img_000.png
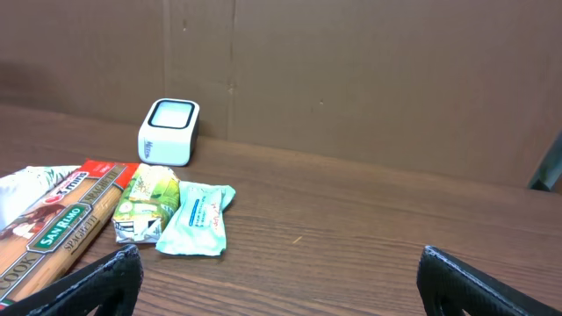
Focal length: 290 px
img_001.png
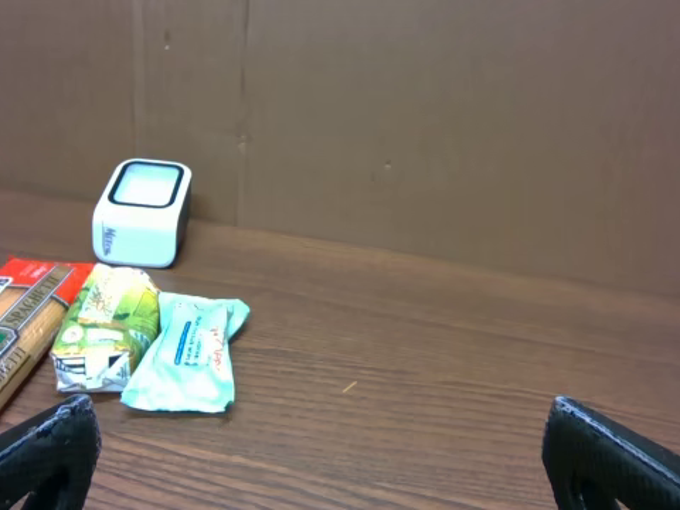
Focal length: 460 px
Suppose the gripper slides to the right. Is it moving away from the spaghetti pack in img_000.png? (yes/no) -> yes
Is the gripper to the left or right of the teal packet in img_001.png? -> right
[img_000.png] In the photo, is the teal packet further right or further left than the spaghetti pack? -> right
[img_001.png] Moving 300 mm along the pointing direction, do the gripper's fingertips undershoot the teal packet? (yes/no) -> no
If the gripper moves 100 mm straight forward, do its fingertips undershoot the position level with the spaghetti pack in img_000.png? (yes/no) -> yes
